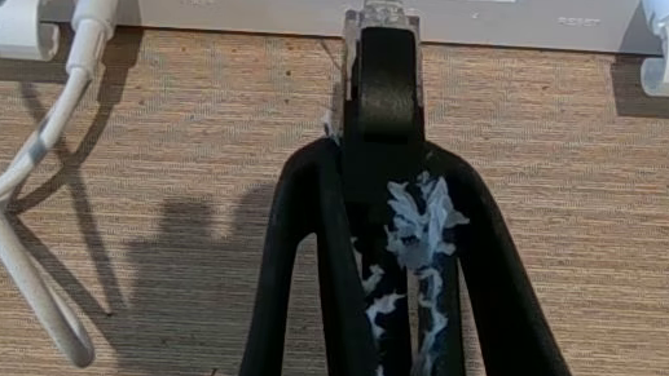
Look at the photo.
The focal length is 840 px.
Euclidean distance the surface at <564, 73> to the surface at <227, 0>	7.5 cm
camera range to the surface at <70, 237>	16.3 cm
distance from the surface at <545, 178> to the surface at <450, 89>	2.8 cm
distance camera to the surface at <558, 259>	16.4 cm
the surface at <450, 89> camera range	18.3 cm
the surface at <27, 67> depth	18.2 cm
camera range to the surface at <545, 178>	17.3 cm
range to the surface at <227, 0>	17.7 cm
